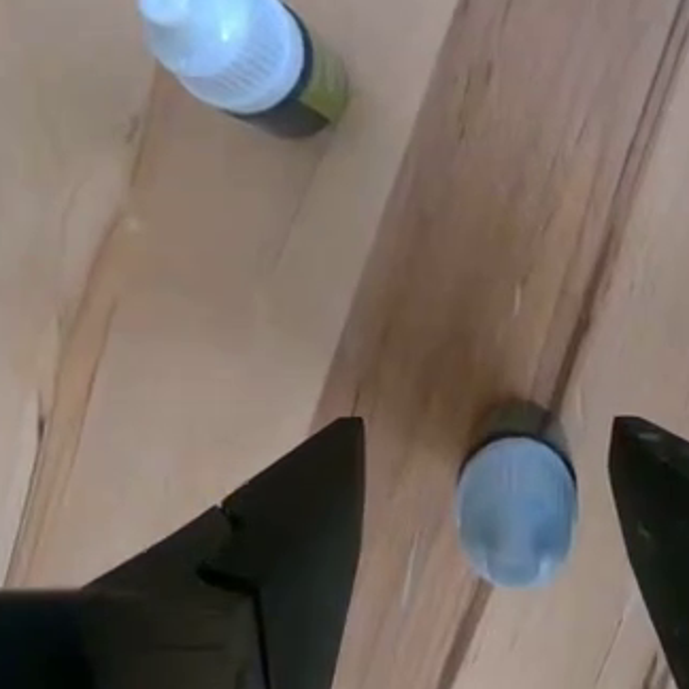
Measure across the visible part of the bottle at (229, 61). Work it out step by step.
Physical size ≈ 1.8 cm
Endpoints: (199, 97), (281, 2)
Size in pixels = √((281 − 199)² + (97 − 2)²) = 125 px
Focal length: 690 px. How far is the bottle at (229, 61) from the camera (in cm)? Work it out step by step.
Depth = focal length × physical size ÷ size in pixels = 690 × 1.8 ÷ 125 = 9.9 cm
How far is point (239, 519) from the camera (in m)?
0.071
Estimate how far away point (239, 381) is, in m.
0.141
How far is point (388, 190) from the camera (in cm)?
13.2
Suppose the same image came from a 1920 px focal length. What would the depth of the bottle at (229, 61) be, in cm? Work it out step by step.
Depth = focal length × physical size ÷ size in pixels = 1920 × 1.8 ÷ 125 = 27.6 cm
